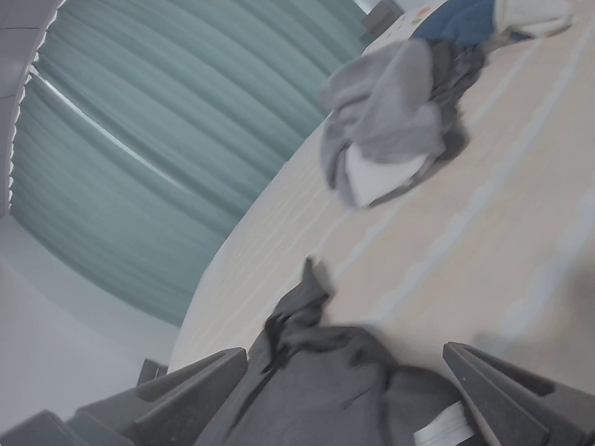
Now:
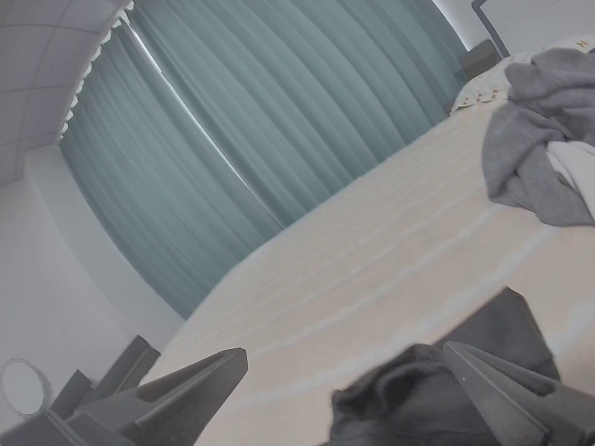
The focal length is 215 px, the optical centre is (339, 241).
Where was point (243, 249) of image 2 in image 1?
[209, 252]
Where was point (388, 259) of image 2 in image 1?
[281, 244]
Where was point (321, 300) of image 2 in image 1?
[251, 281]
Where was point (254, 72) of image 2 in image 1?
[169, 90]
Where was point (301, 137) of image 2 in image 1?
[228, 138]
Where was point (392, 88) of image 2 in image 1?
[301, 69]
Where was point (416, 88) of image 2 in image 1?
[324, 62]
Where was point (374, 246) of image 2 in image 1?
[278, 235]
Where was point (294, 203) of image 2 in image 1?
[240, 198]
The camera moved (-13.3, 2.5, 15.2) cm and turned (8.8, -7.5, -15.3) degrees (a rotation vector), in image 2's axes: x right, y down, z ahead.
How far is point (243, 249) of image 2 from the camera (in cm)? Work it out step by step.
Match in image 1: (209, 252)
Lens distortion: too large to triangulate
Estimated depth ≈ 153.7 cm
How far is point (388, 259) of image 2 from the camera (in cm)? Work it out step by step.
Match in image 1: (281, 244)
Lens distortion: small
Corrected for the turn = (281, 244) rotated by (-8.8, 7.5, 15.3) degrees = (307, 265)
Disparity in x = 307 - 388 = -81 px
Pixels from centre = 307 - 339 = -32 px
Depth = (focal length * move right - pixels from centre * move ahead) / disparity = (215 * (-13.3) - (-32) * 15.2) / (-81) = (-2859.5 - (-486.4)) / (-81) = -2373.1 / (-81) = 29.3 cm
